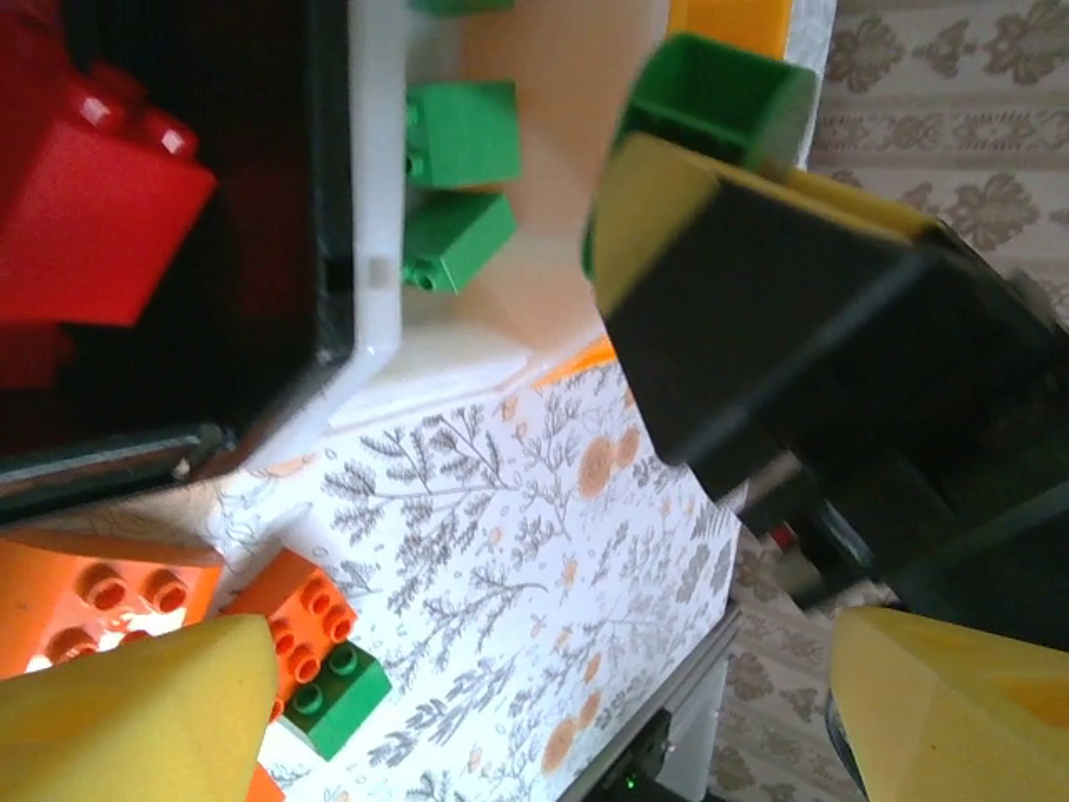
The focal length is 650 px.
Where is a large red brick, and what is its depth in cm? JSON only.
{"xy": [101, 201], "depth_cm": 11.6}
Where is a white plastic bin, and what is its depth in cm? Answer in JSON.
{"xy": [376, 184], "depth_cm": 12.5}
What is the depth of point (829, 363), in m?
0.120
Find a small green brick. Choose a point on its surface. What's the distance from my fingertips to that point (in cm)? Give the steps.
Where the fingertips would meet: pixel (552, 640), depth ≈ 9.4 cm
Small green brick: pixel (334, 702), depth ≈ 21.7 cm
Forward = object depth - fingertip depth = 21.7 - 9.4 = 12.3 cm
Right of the fingertips ≈ -7.1 cm
Down from the fingertips ≈ 6.7 cm
Total distance = √(forward² + right² + down²) = √(12.3² + (-7.1)² + 6.7²) = 15.7 cm
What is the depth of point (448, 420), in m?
0.279
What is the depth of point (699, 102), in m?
0.143
